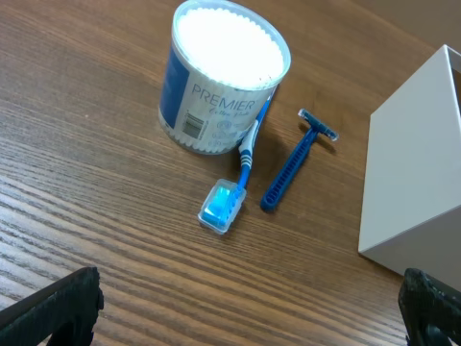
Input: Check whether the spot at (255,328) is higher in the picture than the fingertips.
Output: No.
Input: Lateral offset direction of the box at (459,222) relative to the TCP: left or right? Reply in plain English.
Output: Horizontally, the box is offset from the gripper to the right.
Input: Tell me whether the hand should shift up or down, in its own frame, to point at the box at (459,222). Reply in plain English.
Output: To aim directly at the box at (459,222), the end effector must shift, in its own frame, down.
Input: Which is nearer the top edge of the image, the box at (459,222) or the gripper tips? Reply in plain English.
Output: The box at (459,222) is nearer the top of the image than the gripper tips.
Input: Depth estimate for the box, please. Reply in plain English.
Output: The z-distance from the camera to the box is 7.4in.
